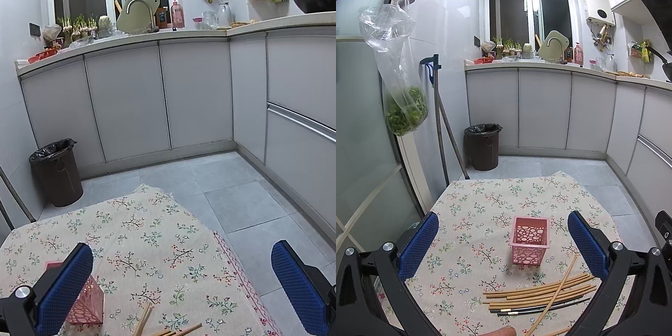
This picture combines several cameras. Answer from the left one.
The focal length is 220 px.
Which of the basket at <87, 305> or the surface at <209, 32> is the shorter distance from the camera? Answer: The basket at <87, 305>
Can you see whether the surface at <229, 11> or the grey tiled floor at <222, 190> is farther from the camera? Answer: The surface at <229, 11>
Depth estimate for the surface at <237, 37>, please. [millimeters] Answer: Roughly 985mm
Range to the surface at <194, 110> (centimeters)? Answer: Roughly 126cm
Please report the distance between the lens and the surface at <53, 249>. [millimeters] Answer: Roughly 459mm
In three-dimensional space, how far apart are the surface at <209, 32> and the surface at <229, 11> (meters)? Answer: Roughly 0.61m
